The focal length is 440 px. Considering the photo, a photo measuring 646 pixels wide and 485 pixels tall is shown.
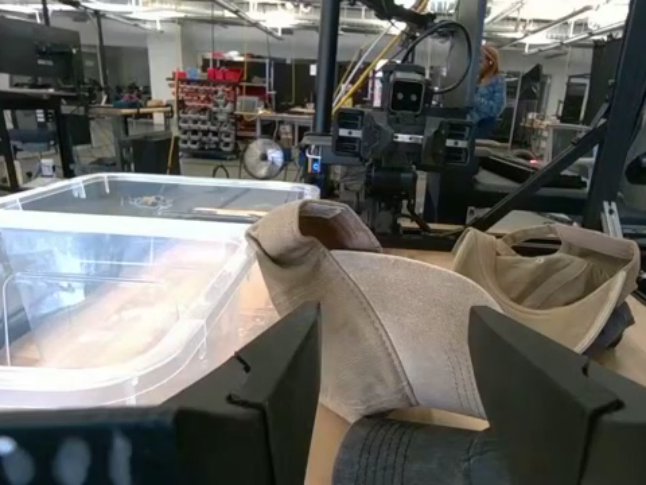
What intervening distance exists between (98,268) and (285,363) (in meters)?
0.387

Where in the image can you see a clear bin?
(76, 303)

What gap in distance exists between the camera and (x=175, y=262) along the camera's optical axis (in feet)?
1.286

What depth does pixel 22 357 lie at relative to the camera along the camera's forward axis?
415 mm

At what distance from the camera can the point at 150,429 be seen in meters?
0.036

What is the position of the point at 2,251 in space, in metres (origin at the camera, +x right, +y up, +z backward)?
(-0.275, -0.008, -0.398)

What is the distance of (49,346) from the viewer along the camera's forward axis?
16.82 inches

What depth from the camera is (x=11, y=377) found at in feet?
0.611

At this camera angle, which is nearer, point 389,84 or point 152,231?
point 152,231

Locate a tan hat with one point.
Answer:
(372, 317)

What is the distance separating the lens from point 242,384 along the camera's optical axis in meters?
0.066

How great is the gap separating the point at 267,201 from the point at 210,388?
45.3cm

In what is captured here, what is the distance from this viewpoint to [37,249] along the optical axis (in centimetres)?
39.9

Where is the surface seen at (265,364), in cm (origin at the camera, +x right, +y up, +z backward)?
(-0.9, -2.0, -7.3)

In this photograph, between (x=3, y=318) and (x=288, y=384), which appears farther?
(x=3, y=318)

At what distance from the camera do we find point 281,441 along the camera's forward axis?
0.227 ft

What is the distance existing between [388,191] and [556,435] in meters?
0.682

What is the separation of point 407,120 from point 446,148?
0.065 meters

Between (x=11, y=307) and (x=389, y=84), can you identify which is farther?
(x=389, y=84)
